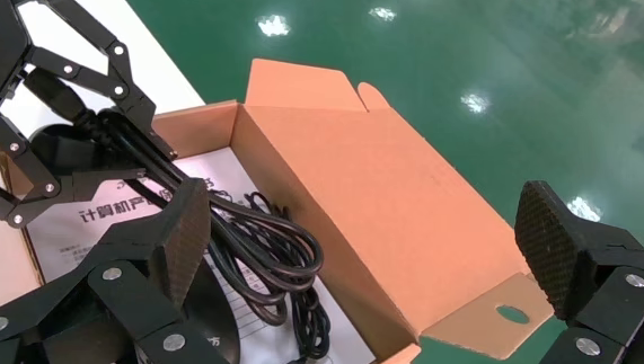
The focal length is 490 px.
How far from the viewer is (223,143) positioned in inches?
16.56

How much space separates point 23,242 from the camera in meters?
0.339

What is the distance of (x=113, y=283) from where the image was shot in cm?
9.8

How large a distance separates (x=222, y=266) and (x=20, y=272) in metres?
0.135

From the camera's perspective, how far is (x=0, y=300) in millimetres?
309

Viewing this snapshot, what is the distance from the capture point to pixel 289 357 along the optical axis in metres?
0.325

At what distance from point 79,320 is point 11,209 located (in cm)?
21.8

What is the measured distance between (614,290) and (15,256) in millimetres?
353

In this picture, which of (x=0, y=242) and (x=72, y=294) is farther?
(x=0, y=242)

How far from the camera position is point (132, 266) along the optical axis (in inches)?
4.08

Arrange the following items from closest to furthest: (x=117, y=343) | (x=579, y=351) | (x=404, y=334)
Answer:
(x=579, y=351), (x=117, y=343), (x=404, y=334)

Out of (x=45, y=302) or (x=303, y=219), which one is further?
(x=303, y=219)

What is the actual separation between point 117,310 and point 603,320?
8.7cm

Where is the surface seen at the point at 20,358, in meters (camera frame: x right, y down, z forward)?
(-0.050, 0.030, 0.084)

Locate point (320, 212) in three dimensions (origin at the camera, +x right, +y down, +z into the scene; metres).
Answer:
(-0.001, 0.022, 0.364)

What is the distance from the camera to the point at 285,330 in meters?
0.335

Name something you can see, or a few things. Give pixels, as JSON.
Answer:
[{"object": "bundled black cable", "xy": [264, 239]}]

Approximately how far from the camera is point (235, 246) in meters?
0.309
